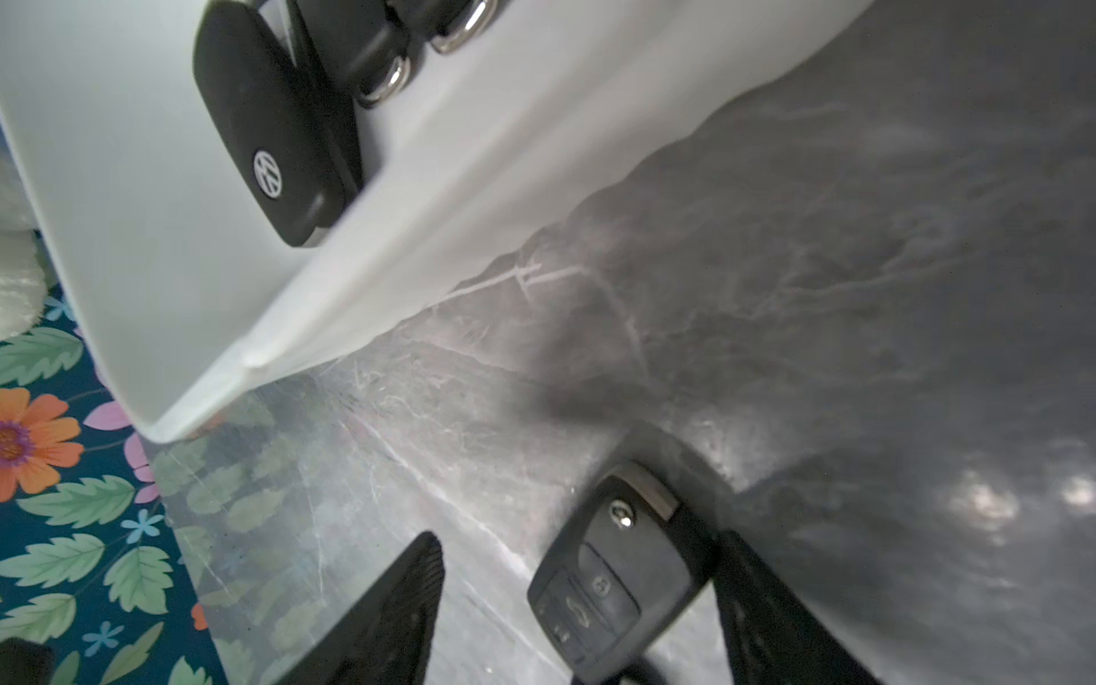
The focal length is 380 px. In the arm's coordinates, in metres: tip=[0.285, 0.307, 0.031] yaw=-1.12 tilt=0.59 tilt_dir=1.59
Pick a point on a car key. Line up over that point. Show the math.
Car key: pixel (618, 575)
Where the gripper would land: (572, 545)
Gap right in the image ~ 0.012 m
Gap up in the image ~ -0.003 m
Image right, in the arm's axes = (cos(yaw), sin(yaw)) = (cos(-1.12), sin(-1.12)) = (0.436, -0.900)
Image up, in the arm's axes = (-sin(yaw), cos(yaw)) = (0.900, 0.436)
Move = gap right * image right + gap up * image up = 0.012 * (0.436, -0.900) + (-0.003) * (0.900, 0.436) = (0.003, -0.012) m
Goal = tip + move = (0.285, 0.307) + (0.003, -0.012) = (0.288, 0.295) m
Distance to move = sqrt(0.003**2 + (-0.012)**2) = 0.012 m
Lined up to begin with (within 0.02 m)? 0.012 < 0.02, so yes
